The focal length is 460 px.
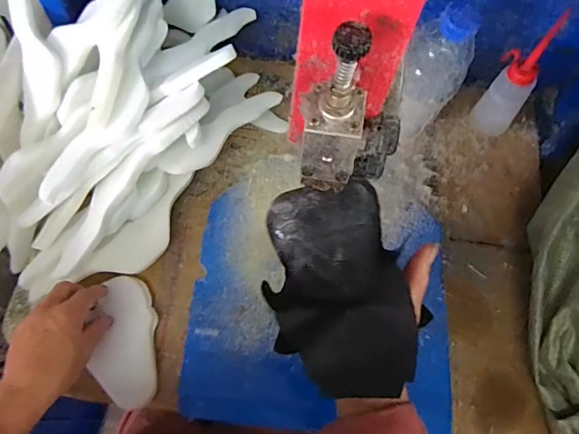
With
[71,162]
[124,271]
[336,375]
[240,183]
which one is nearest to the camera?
[336,375]

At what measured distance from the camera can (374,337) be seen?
0.366 m

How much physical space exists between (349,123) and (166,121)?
286 mm

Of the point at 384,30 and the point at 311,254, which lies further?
the point at 311,254

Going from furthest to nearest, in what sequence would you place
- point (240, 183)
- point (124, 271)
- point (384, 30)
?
point (240, 183) → point (124, 271) → point (384, 30)

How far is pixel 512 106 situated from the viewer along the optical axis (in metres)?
0.616

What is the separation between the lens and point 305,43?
259mm

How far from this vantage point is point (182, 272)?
1.815 feet

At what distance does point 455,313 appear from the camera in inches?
22.08

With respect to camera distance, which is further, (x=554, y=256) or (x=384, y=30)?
(x=554, y=256)

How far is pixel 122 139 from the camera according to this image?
0.498 m

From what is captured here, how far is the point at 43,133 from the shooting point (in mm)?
527

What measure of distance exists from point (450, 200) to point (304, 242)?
0.298 m

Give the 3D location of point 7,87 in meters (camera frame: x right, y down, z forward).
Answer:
(-0.323, -0.148, 0.513)

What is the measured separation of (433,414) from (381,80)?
0.396 metres

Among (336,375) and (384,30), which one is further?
(336,375)

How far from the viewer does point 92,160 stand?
50.0 centimetres

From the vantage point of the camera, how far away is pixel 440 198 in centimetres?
61.4

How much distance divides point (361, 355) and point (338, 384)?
0.109 ft

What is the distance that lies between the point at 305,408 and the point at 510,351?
0.818 ft

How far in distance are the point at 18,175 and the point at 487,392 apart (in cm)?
58.2

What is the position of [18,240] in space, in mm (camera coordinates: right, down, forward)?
(-331, 28, 545)

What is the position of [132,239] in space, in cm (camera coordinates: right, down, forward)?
(-18.9, 2.7, 54.4)
